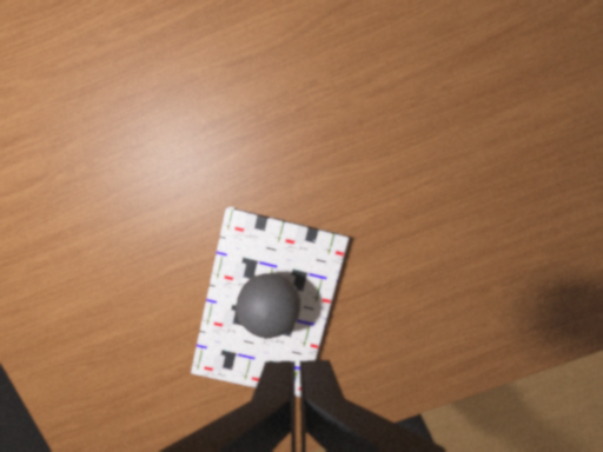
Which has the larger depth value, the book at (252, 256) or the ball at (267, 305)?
book
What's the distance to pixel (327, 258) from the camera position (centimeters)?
38.6
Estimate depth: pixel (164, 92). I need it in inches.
14.6
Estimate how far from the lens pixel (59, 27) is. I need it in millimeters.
360
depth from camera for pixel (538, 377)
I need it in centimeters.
119.9
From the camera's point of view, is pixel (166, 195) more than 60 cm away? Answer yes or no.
no
